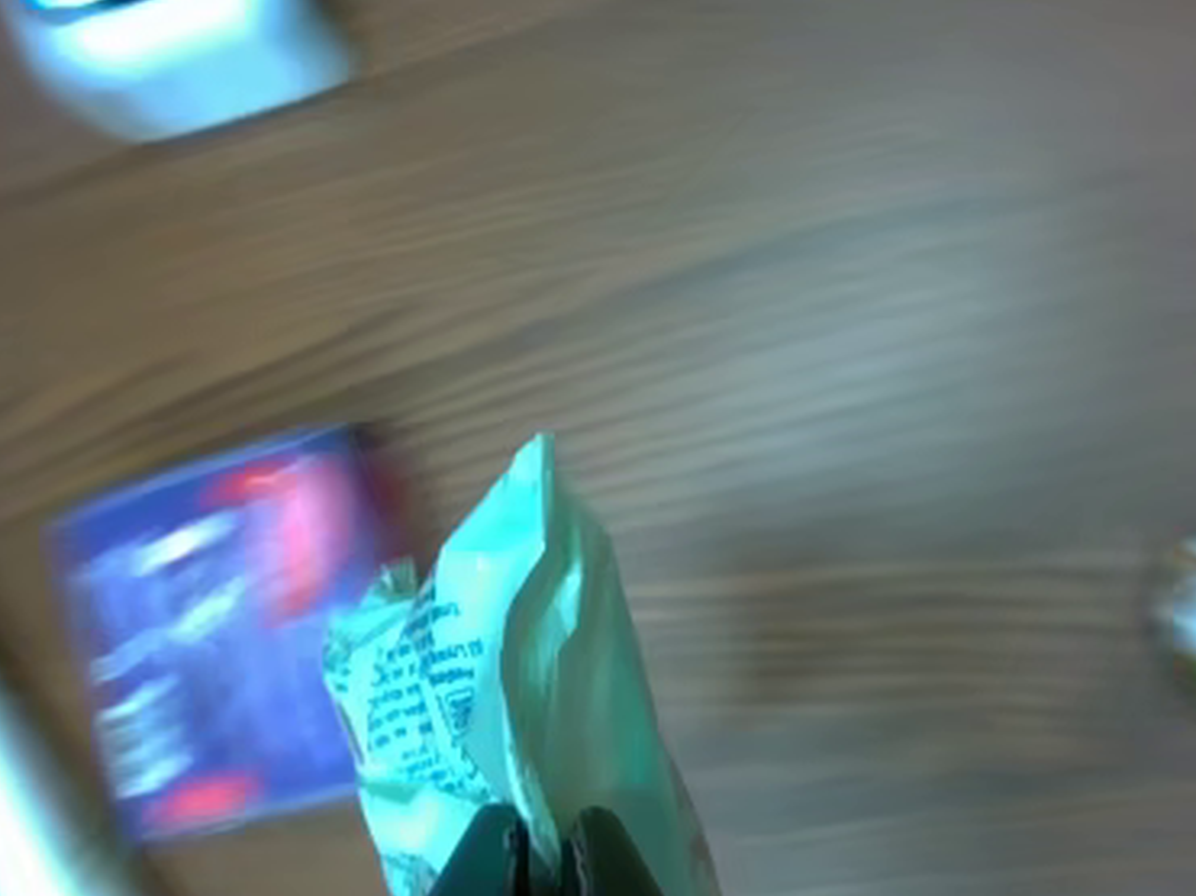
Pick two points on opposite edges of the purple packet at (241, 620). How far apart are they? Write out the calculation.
True size ≈ 12.6 cm
Edge pixels: (204, 461), (286, 809)
Size in pixels = √((286 - 204)² + (809 - 461)²) = 358 px
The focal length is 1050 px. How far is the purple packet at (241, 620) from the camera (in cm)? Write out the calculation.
Distance from the camera = focal length · true size / size in pixels = 1050 · 12.6 / 358 = 37.0 cm
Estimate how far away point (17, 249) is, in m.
0.47
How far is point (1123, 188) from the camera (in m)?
0.34
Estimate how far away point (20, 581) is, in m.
0.46
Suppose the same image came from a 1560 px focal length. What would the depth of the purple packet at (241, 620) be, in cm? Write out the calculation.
Distance from the camera = focal length · true size / size in pixels = 1560 · 12.6 / 358 = 54.9 cm
